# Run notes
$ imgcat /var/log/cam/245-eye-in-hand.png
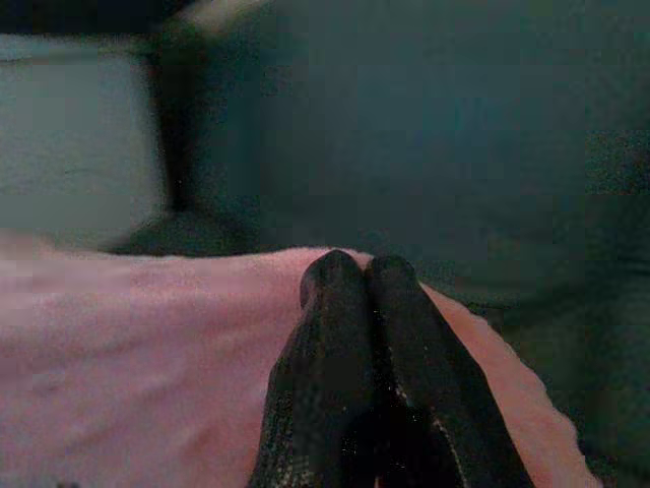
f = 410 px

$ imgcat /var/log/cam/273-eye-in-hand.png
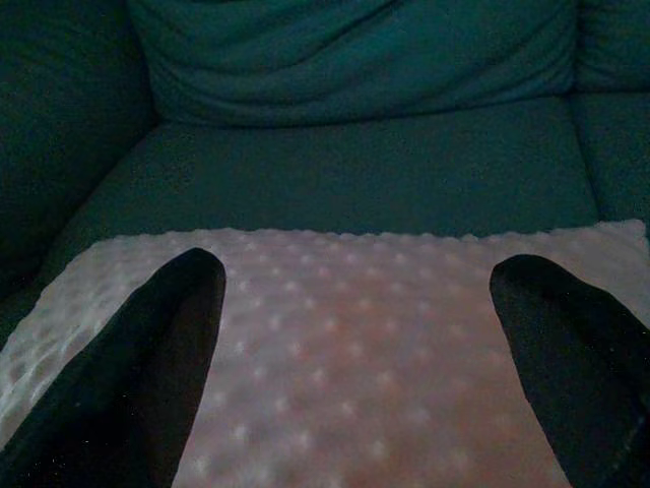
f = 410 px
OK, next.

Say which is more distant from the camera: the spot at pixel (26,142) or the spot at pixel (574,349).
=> the spot at pixel (26,142)
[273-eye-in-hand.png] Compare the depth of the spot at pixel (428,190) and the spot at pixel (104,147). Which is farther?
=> the spot at pixel (104,147)
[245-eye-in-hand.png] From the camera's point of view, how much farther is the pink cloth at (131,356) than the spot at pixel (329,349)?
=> 3.8 centimetres
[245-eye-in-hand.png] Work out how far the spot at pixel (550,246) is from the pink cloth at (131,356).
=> 49.1 centimetres
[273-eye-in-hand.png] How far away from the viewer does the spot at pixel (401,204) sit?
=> 37.6 centimetres
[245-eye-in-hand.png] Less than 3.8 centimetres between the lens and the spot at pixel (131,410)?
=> no
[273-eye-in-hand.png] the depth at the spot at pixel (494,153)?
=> 39.9 centimetres
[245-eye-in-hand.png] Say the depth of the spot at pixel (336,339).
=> 6.4 centimetres
